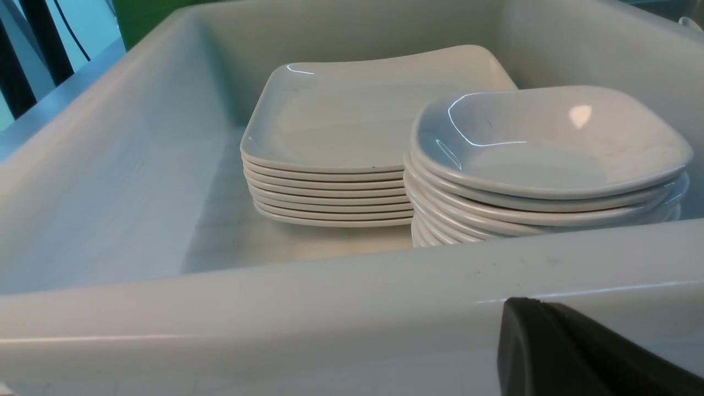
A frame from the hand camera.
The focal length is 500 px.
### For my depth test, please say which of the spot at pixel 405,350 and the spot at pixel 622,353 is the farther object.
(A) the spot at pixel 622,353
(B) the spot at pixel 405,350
B

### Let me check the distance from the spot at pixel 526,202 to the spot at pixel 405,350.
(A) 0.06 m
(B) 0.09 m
B

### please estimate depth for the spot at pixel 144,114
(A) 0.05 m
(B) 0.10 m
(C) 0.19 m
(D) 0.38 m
D

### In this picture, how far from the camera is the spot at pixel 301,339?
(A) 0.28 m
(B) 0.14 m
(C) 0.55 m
B

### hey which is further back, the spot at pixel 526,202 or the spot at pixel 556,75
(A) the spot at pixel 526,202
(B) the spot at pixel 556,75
B

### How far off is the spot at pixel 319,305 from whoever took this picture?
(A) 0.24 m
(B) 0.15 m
B

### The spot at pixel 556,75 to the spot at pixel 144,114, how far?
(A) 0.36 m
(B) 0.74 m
A

